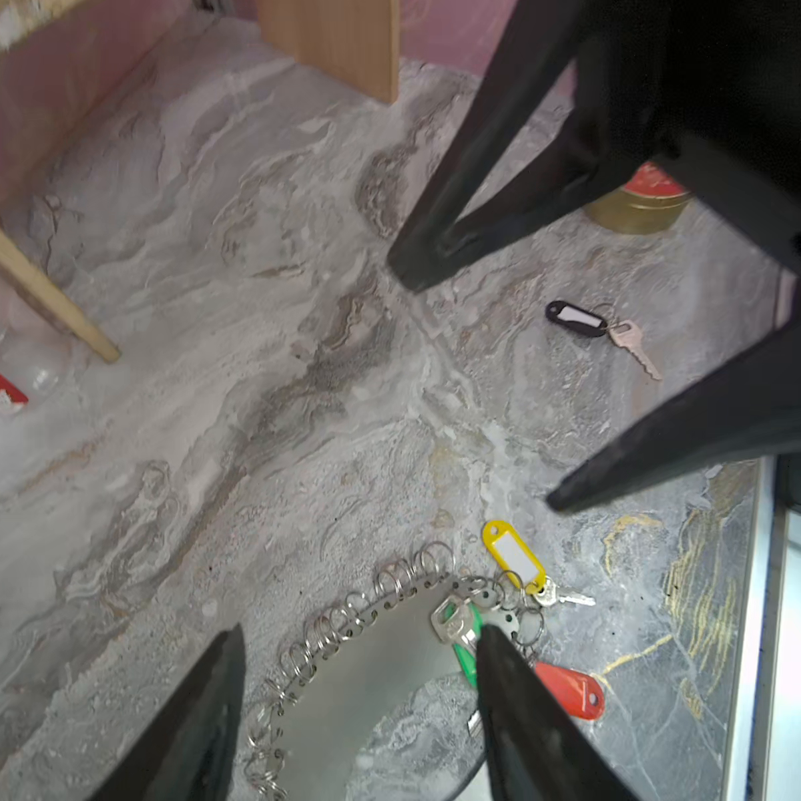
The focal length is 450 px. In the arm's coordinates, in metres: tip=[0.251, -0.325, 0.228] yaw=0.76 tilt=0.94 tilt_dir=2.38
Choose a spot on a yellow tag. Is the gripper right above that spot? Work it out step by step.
Yellow tag: pixel (500, 538)
Spot straight below the gripper: (377, 645)
Offset right in the picture ≈ 0.085 m
Offset up in the picture ≈ 0.059 m
Picture right, in the arm's axes = (cos(yaw), sin(yaw)) = (cos(0.76), sin(0.76)) = (0.725, 0.689)
Picture up, in the arm's axes = (-sin(yaw), cos(yaw)) = (-0.689, 0.725)
Move = offset right × picture right + offset up × picture up = 0.085 × (0.725, 0.689) + 0.059 × (-0.689, 0.725) = (0.021, 0.101) m
Goal = tip + move = (0.251, -0.325) + (0.021, 0.101) = (0.272, -0.224) m
Length of the move = √(0.021² + 0.101²) = 0.103 m
Lined up (within 0.02 m)? 0.103 ≥ 0.02, so no
